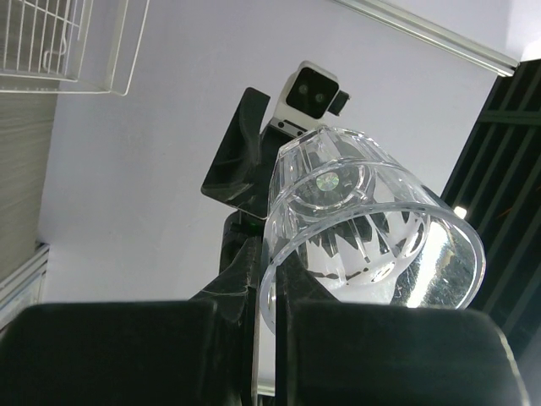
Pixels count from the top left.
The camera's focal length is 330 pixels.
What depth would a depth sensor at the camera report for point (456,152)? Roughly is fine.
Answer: 84 cm.
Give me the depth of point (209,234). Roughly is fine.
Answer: 83 cm.
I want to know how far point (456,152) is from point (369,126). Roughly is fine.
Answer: 25 cm.
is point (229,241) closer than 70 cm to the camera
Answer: Yes.
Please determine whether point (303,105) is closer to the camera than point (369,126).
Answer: Yes.
